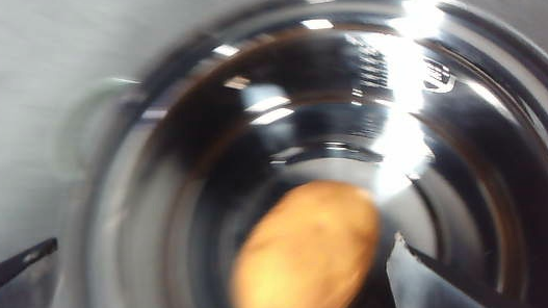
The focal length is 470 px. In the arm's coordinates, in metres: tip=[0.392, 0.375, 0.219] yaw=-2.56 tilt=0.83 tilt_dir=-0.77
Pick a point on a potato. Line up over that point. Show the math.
Potato: pixel (306, 264)
Going straight down, the gripper lands at: (272, 302)
Offset right in the picture ≈ 0.017 m
Offset up in the picture ≈ 0.015 m
Picture right, in the arm's axes = (cos(yaw), sin(yaw)) = (cos(-2.56), sin(-2.56)) = (-0.836, -0.549)
Picture up, in the arm's axes = (-sin(yaw), cos(yaw)) = (0.549, -0.836)
Move = offset right * picture right + offset up * picture up = 0.017 * (-0.836, -0.549) + 0.015 * (0.549, -0.836) = (-0.006, -0.022) m
New position = tip + move = (0.392, 0.375) + (-0.006, -0.022) = (0.386, 0.353) m
Distance to move = sqrt((-0.006)^2 + (-0.022)^2) = 0.023 m
Already lined up (within 0.02 m)? 0.023 >= 0.02, so no
